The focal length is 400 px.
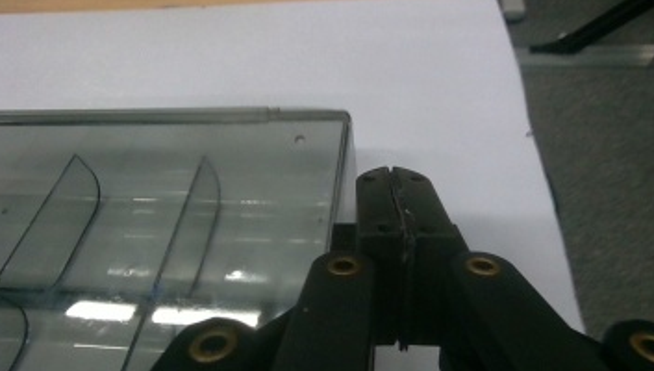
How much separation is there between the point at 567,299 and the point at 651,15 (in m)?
1.564

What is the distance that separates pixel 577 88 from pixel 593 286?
61.0cm

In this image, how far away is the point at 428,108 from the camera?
20.8cm

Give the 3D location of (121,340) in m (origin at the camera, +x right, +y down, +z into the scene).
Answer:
(-0.078, 0.059, 0.157)

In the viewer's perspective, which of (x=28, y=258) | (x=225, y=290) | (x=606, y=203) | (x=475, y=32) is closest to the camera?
(x=225, y=290)

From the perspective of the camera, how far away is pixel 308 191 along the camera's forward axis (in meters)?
0.180

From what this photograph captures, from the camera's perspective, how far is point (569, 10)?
4.245 feet

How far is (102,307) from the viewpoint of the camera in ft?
0.546

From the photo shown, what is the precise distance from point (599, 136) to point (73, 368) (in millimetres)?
1196

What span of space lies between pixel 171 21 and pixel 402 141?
0.195 m

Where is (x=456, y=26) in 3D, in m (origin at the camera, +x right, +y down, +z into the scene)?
(0.081, -0.098, 0.244)

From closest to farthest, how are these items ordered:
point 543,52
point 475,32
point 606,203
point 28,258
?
point 28,258
point 475,32
point 606,203
point 543,52

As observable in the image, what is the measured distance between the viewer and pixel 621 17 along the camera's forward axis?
1.086m

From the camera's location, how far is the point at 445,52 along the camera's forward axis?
0.760ft

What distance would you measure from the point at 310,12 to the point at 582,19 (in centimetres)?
136.9

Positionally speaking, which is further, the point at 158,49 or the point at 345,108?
the point at 158,49

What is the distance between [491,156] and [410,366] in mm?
102

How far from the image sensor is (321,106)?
21.8 centimetres

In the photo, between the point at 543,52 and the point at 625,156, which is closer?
the point at 625,156

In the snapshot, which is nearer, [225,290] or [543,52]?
[225,290]

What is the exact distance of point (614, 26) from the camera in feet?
3.658

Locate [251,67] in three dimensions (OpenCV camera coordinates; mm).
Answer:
(-45, -71, 244)

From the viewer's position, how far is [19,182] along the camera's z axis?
0.677 feet
